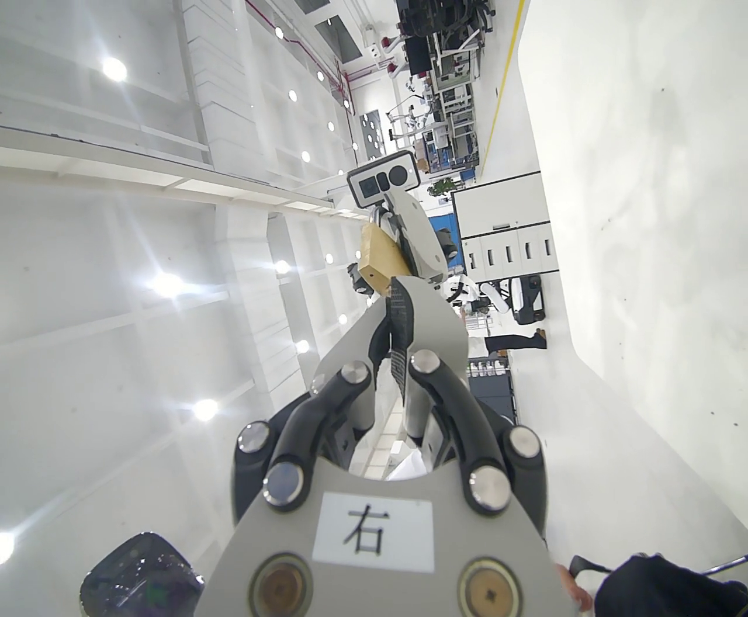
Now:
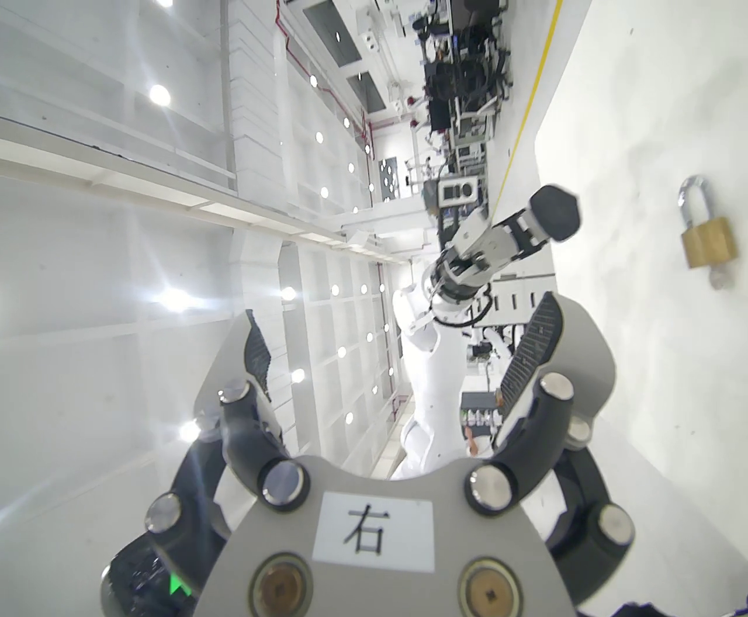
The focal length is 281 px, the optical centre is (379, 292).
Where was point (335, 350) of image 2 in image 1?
[336, 318]
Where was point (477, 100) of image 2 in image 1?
[458, 35]
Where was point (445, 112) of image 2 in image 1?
[424, 51]
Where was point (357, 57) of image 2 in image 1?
[325, 2]
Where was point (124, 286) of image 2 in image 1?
[111, 278]
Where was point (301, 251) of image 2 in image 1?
[289, 222]
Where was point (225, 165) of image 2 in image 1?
[195, 137]
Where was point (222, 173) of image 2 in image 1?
[194, 146]
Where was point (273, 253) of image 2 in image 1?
[260, 226]
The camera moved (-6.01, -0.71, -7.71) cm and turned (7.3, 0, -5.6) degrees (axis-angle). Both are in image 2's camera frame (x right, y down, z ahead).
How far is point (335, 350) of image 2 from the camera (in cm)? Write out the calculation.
Same point in image 1: (336, 318)
Lens distortion: small
With the camera's turn undone = (336, 318) rotated by (-7.3, 0, 5.6) degrees = (331, 350)
Parallax in x = 331 - 335 = -4 px, too small to triangulate
Estimated depth ~ 546.9 cm
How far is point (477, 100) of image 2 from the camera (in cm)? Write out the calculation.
Same point in image 1: (458, 35)
Lens distortion: too large to triangulate
Estimated depth ~ 432.1 cm
